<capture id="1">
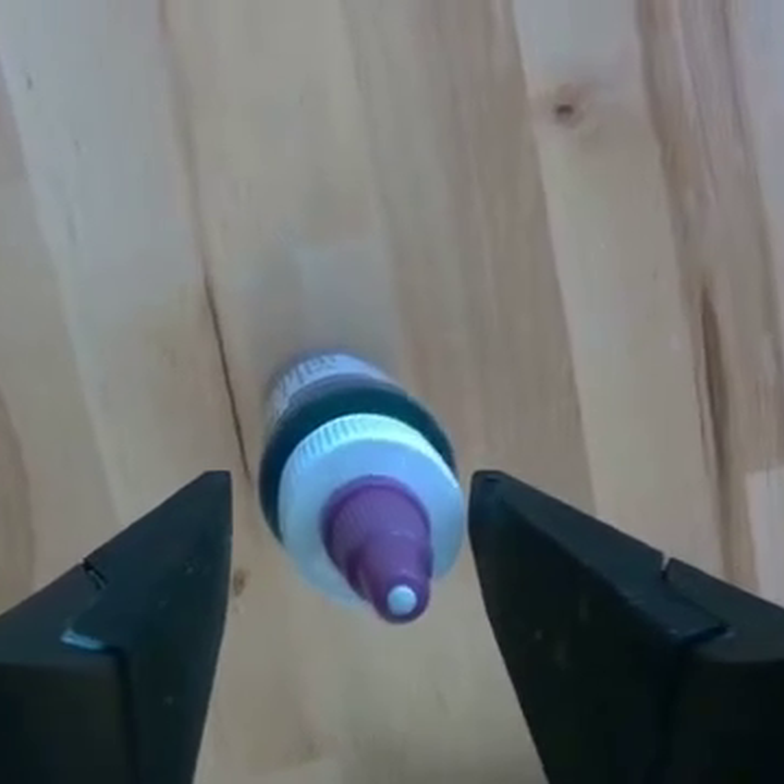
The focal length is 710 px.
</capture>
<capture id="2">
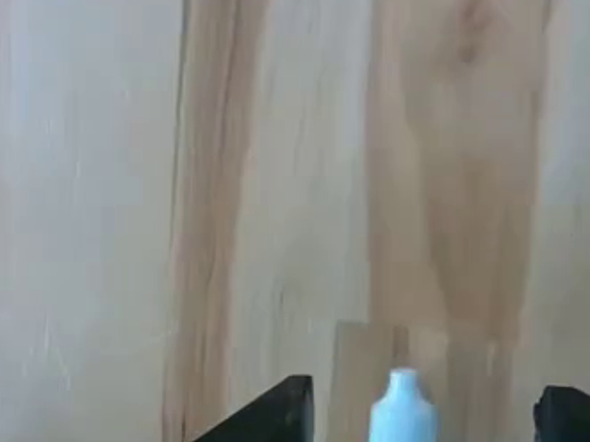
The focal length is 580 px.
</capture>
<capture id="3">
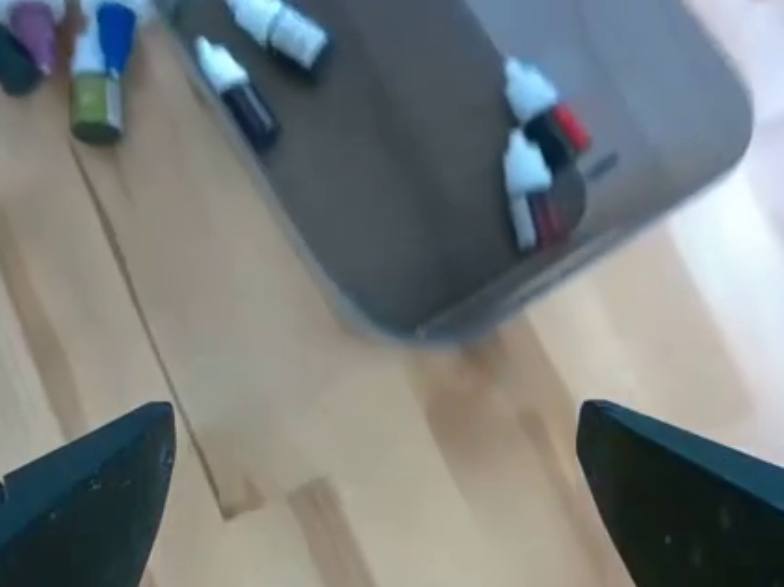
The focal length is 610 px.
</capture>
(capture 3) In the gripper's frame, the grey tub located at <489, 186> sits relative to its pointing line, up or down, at 0.9 in up.
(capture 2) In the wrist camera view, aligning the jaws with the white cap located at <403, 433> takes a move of 0.1 in to the left and 0.7 in down.
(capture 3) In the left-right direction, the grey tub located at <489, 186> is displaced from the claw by 2.1 in to the right.
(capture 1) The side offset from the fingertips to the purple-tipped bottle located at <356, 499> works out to 0.1 in to the left.
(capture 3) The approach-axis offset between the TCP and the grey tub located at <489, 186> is 6.6 in.
